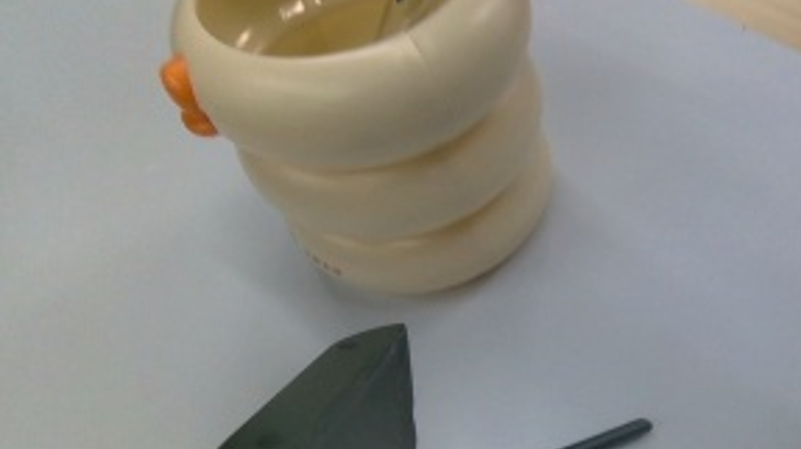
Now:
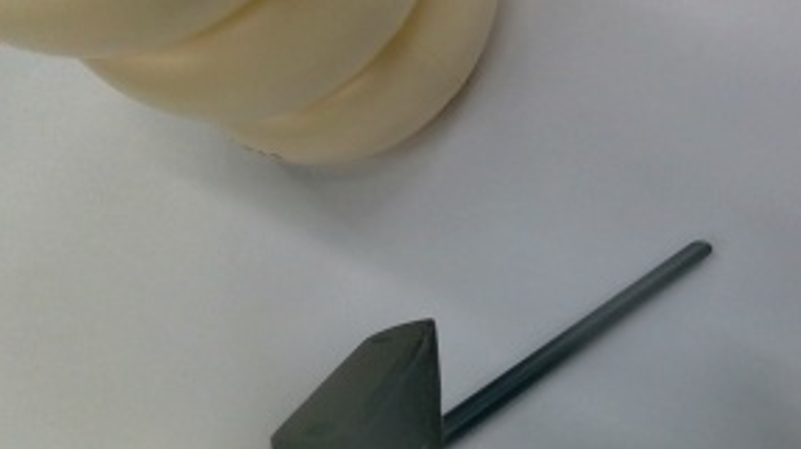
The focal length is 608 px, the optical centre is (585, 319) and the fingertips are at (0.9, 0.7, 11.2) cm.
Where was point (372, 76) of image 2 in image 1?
[429, 240]
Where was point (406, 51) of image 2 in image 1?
[467, 229]
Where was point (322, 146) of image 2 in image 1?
[372, 274]
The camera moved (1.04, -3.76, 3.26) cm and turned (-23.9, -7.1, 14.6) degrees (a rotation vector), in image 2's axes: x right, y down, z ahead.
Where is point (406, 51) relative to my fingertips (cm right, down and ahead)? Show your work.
Same point in image 1: (467, 229)
Lens distortion: small
With the camera's turn undone = (467, 229) rotated by (23.9, 7.1, -14.6) degrees = (475, -27)
Shift in y = -27 - 51 = -78 px
Pixels from centre = -27 - 319 = -346 px
Depth = (focal length * move down - pixels from centre * move ahead) / shift = (608 * (-3.76) - (-346) * 3.26) / (-78) = (-2286.08 - (-1127.96)) / (-78) = -1158.12 / (-78) = 14.8 cm
Right of the camera = (x - centre x) * depth / focal length = (406 - 585) * 14.8 / 608 = -4.4 cm
Down from the camera = (y - centre y) * depth / focal length = (51 - 319) * 14.8 / 608 = -6.5 cm
From the fingertips = (right, down, depth) - fingertips = (-4.4, -6.5, 14.8) - (0.9, 0.7, 11.2) = (-5.3, -7.2, 3.6) cm
Would closing now pinch that exact spot? no
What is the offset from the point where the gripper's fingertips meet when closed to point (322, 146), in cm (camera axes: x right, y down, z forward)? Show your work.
Same point in image 1: (372, 274)
Lens distortion: small
With the camera's turn undone = (372, 274) rotated by (23.9, 7.1, -14.6) degrees = (397, 57)
Shift in y = 57 - 146 = -89 px
Pixels from centre = 57 - 319 = -262 px
Depth = (focal length * move down - pixels from centre * move ahead) / shift = (608 * (-3.76) - (-262) * 3.26) / (-89) = (-2286.08 - (-854.12)) / (-89) = -1431.96 / (-89) = 16.1 cm
Right of the camera = (x - centre x) * depth / focal length = (322 - 585) * 16.1 / 608 = -7.0 cm
Down from the camera = (y - centre y) * depth / focal length = (146 - 319) * 16.1 / 608 = -4.6 cm
From the fingertips = (right, down, depth) - fingertips = (-7.0, -4.6, 16.1) - (0.9, 0.7, 11.2) = (-7.9, -5.3, 4.9) cm
Would closing now pinch that exact spot? no
